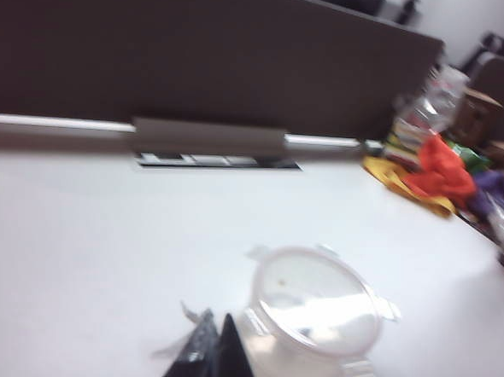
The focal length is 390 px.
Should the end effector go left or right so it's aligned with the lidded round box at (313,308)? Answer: right
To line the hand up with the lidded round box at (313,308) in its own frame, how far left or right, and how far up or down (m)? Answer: right: 0.073 metres, down: 0.279 metres
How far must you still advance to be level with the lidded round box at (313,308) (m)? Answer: 0.257 metres
